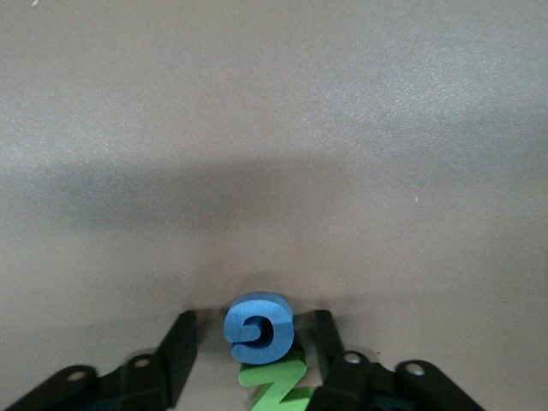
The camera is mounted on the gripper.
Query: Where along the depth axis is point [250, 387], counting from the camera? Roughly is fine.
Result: 16 centimetres
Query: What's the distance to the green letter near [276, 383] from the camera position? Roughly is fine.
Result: 15 centimetres
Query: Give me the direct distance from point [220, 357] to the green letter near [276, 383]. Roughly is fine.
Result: 3 centimetres
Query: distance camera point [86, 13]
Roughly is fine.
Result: 13 centimetres
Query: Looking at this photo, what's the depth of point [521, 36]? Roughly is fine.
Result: 13 centimetres
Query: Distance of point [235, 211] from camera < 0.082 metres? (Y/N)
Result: N
